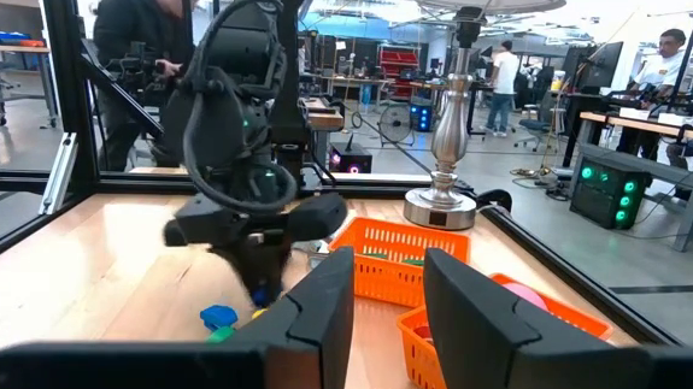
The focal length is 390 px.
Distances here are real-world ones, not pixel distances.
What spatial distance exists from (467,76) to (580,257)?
2.32 m

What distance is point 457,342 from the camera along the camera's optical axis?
0.08 meters

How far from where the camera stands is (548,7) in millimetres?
560

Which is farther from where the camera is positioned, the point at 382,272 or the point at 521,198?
the point at 521,198

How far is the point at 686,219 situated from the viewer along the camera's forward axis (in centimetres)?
271.1

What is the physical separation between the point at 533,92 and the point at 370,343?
4784mm

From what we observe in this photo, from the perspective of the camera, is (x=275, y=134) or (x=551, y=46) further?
(x=551, y=46)

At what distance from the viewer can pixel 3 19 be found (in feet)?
12.92

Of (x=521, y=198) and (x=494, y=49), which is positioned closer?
(x=521, y=198)

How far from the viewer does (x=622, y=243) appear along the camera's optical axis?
271.4 cm

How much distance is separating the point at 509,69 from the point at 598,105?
3.640 ft

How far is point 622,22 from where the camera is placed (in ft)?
12.09

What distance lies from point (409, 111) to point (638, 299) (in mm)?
3087

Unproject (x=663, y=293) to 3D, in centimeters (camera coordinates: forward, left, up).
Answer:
(208.8, -175.0, -54.6)

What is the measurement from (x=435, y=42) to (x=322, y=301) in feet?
16.18

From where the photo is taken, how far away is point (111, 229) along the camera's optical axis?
1.860 feet

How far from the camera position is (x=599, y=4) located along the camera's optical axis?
3.82 meters

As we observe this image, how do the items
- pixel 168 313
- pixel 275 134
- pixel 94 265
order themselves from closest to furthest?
pixel 168 313 → pixel 94 265 → pixel 275 134

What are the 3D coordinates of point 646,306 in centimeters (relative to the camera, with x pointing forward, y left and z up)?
(194.6, -154.3, -57.6)

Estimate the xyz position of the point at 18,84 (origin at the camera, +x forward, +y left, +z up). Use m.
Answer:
(4.333, 3.562, 1.191)

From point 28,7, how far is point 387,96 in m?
3.77

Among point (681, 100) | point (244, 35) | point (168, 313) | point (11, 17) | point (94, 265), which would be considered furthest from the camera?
point (11, 17)

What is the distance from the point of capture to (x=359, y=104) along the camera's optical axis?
14.744ft
